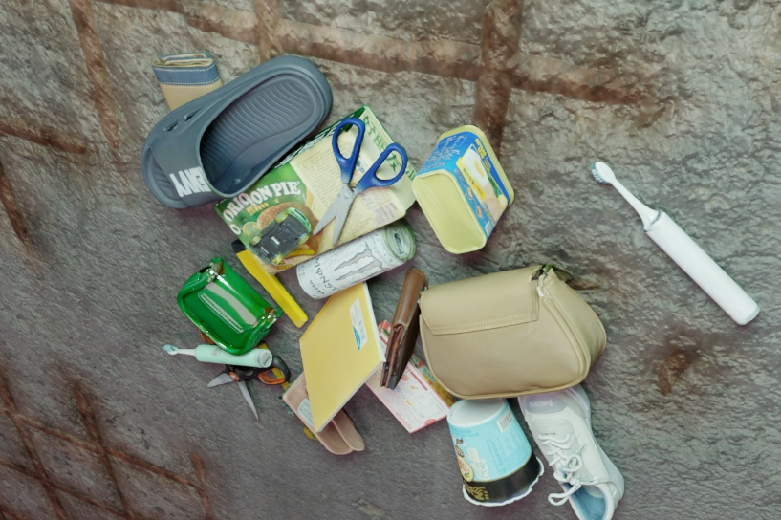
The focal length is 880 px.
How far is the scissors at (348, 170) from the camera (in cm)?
91.9
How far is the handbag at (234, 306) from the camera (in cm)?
119.8
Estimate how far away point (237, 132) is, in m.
0.924
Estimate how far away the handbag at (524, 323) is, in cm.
98.7
